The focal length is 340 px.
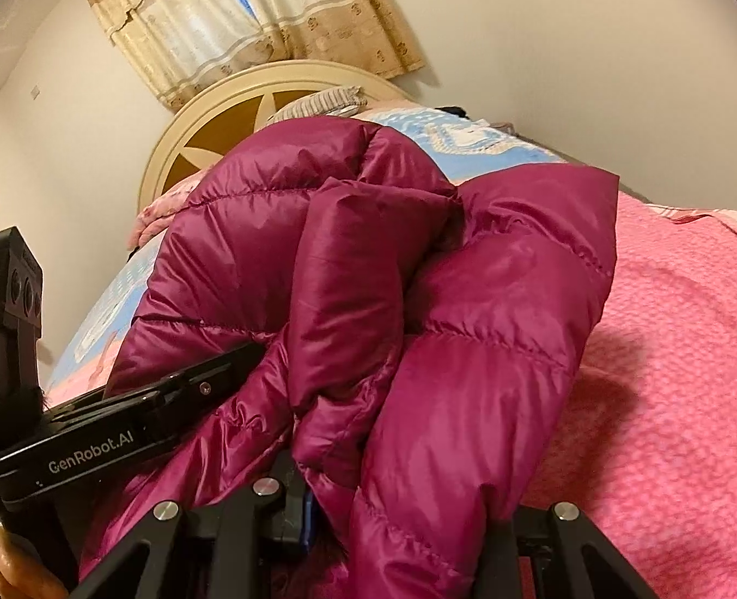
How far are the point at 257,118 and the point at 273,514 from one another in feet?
6.286

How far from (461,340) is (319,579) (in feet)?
0.259

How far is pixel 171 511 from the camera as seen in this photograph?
6.0cm

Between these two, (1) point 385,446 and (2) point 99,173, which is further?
(2) point 99,173

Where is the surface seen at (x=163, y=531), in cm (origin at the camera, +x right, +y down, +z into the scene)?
(-4.7, 5.1, 5.2)

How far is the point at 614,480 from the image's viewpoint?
9.8 cm

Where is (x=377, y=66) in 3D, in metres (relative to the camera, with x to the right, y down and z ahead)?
(0.051, -1.229, 1.463)

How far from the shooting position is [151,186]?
169.4cm

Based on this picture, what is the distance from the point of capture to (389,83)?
4.931 ft

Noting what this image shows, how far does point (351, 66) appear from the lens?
1.457 meters

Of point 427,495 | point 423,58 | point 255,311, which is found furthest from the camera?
point 423,58

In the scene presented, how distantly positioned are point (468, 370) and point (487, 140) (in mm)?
516

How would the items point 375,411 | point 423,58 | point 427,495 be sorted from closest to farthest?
point 427,495
point 375,411
point 423,58

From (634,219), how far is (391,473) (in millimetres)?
294

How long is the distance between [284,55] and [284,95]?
239 mm

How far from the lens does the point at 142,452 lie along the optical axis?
0.099m

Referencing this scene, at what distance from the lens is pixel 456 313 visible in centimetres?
9.8

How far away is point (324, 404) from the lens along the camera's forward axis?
0.293 feet

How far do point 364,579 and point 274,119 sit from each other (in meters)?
1.743

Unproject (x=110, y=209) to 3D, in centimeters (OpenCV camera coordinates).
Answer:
(-175.5, -68.1, 176.1)

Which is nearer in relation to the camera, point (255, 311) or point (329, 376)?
point (329, 376)

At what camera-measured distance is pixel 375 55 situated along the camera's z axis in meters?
1.424

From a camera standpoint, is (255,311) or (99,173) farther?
(99,173)
